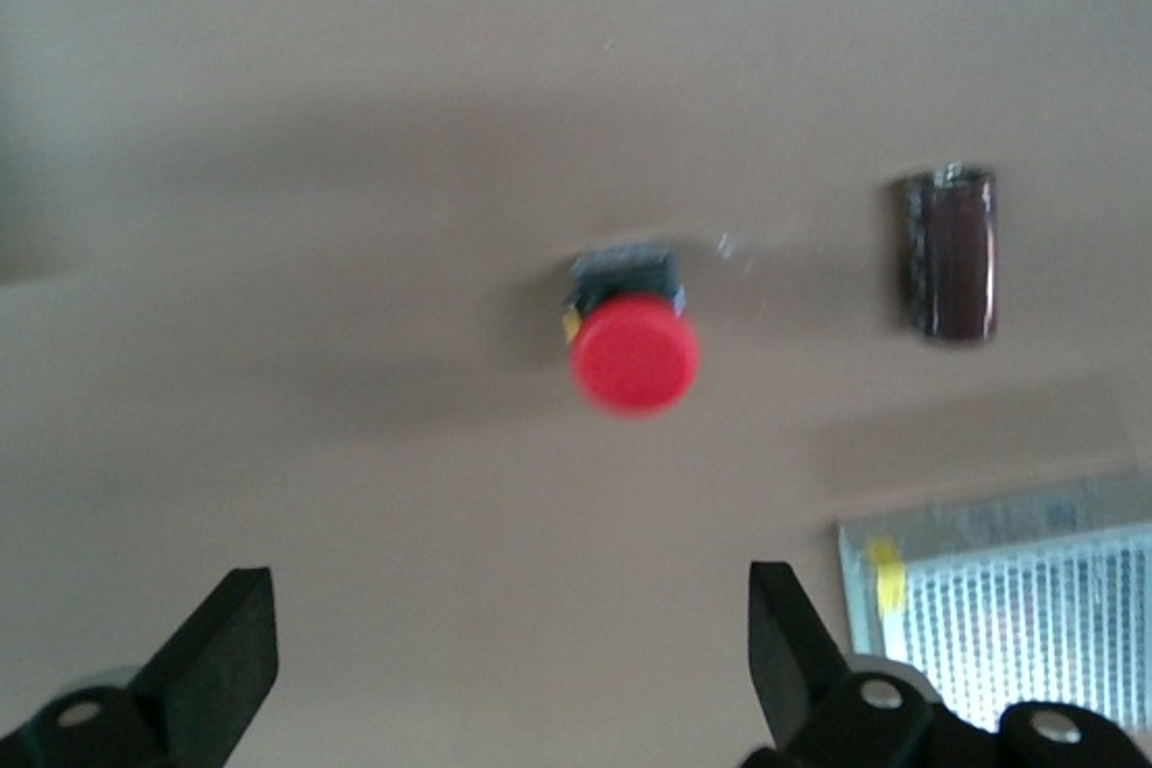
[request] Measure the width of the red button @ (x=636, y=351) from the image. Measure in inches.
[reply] about 1.5 inches
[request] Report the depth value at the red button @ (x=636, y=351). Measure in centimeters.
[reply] about 24.2 centimeters
